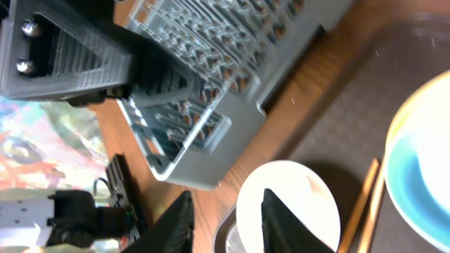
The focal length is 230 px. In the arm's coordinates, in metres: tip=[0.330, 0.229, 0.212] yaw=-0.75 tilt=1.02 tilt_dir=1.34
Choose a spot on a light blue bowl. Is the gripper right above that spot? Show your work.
Light blue bowl: at (427, 218)
Spot straight below the gripper: (337, 217)
Offset right in the image ≈ 0.067 m
Offset up in the image ≈ 0.000 m
Image right, in the arm's axes = (cos(yaw), sin(yaw)) = (cos(-0.75), sin(-0.75)) = (0.732, -0.682)
Image up, in the arm's axes = (-sin(yaw), cos(yaw)) = (0.682, 0.732)
Move = offset right * image right + offset up * image up = 0.067 * (0.732, -0.682) + 0.000 * (0.682, 0.732) = (0.049, -0.046) m
Target = tip + move = (0.330, 0.229) + (0.049, -0.046) = (0.379, 0.183) m
Length of the move = sqrt(0.049^2 + (-0.046)^2) = 0.067 m
Lined up (within 0.02 m)? 0.067 >= 0.02, so no
